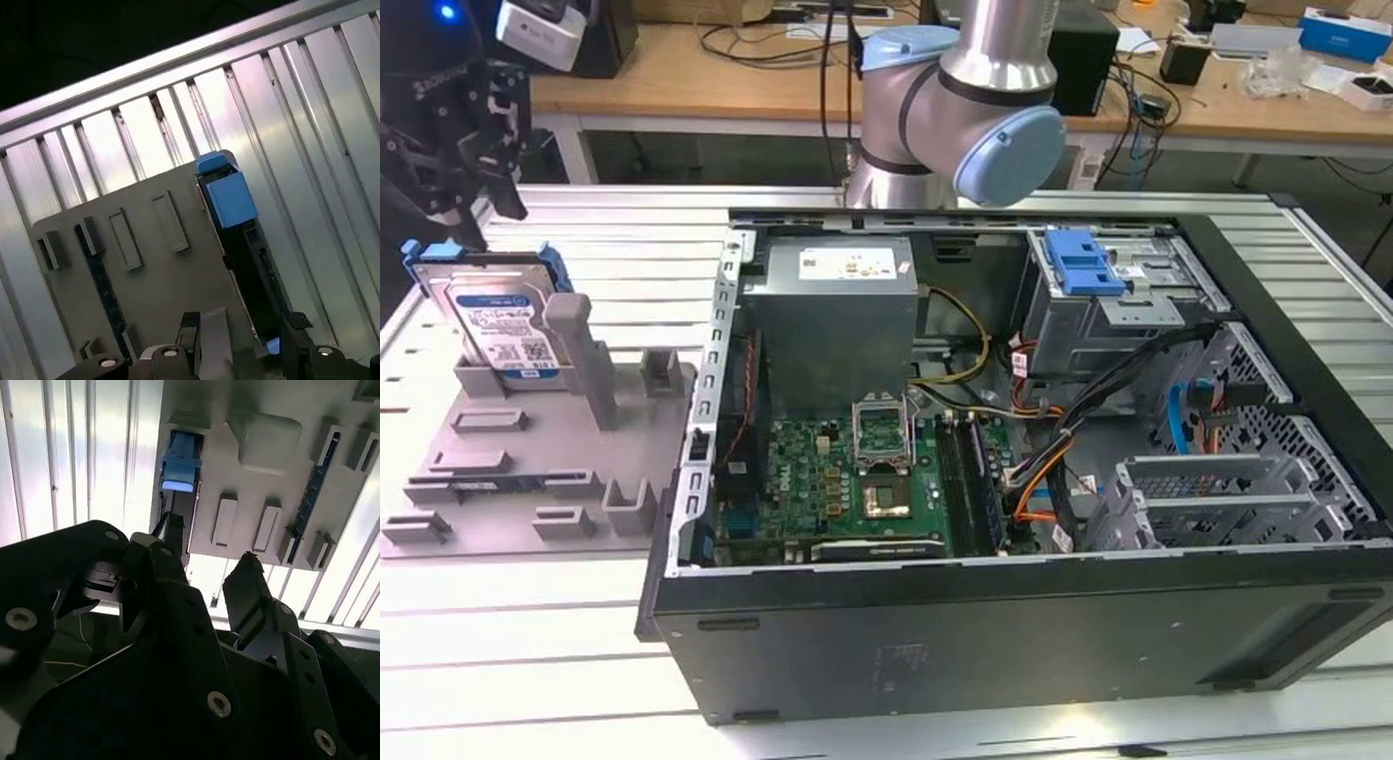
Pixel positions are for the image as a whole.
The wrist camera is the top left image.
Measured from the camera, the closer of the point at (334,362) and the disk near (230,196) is the point at (334,362).
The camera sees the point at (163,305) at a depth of 34.4 cm.
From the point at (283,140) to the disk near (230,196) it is 18.4 cm.
